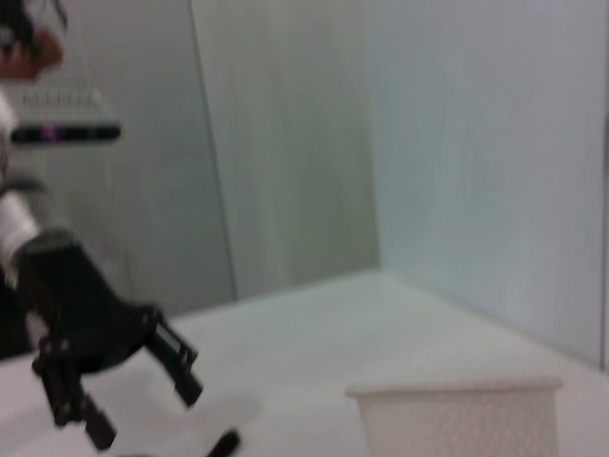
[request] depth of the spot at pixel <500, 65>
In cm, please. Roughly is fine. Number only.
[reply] 55
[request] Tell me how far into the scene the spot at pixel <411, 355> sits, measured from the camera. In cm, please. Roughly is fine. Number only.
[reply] 60
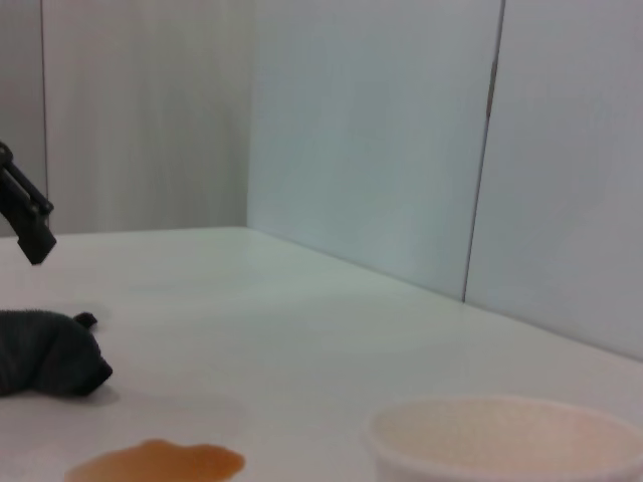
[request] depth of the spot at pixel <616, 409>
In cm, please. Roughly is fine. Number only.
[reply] 38
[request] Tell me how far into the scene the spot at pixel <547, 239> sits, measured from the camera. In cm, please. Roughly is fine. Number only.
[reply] 50
